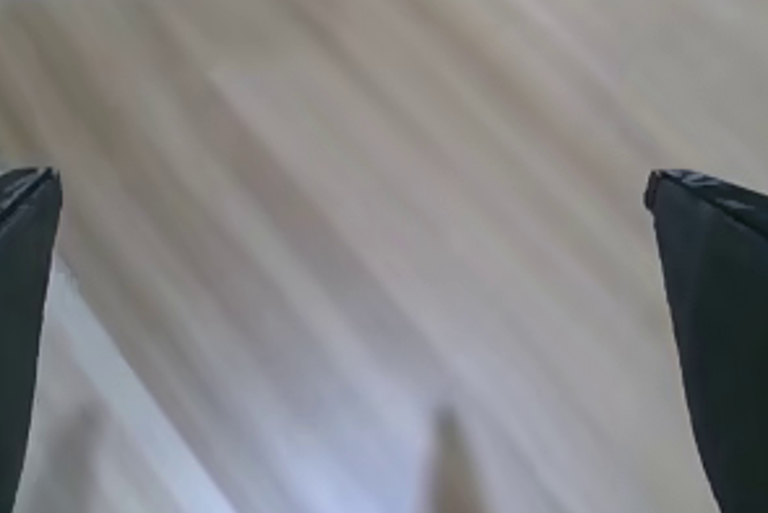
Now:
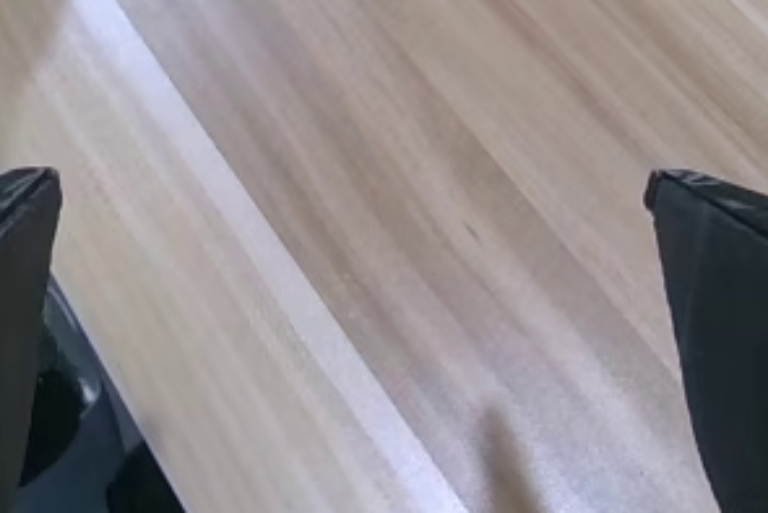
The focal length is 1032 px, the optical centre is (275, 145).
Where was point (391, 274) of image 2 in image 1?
[138, 232]
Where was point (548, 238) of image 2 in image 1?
[297, 186]
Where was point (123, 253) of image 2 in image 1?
out of view
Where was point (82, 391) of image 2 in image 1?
out of view
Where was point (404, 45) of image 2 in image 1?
out of view
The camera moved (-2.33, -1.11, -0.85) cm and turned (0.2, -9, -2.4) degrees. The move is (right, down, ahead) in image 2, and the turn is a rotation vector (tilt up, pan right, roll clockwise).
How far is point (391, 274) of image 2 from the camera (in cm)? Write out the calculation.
Match in image 1: (138, 232)
Lens distortion: small
Without the rotation = (138, 232) rotated by (-0.2, 9, 2.4) degrees = (297, 232)
Disparity in x = 297 - 391 = -94 px
Pixels from centre = 297 - 275 = 22 px
Depth = (focal length × move right - pixels from centre × move ahead) / disparity = (1032 × (-2.33) - 22 × (-0.85)) / (-94) = (-2404.56 - (-18.7)) / (-94) = -2385.86 / (-94) = 25.4 cm
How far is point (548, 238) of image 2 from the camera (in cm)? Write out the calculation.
Match in image 1: (297, 186)
Lens distortion: small
Without the rotation = (297, 186) rotated by (-0.2, 9, 2.4) degrees = (459, 195)
Disparity in x = 459 - 548 = -89 px
Pixels from centre = 459 - 275 = 184 px
Depth = (focal length × move right - pixels from centre × move ahead) / disparity = (1032 × (-2.33) - 184 × (-0.85)) / (-89) = (-2404.56 - (-156.4)) / (-89) = -2248.16 / (-89) = 25.3 cm
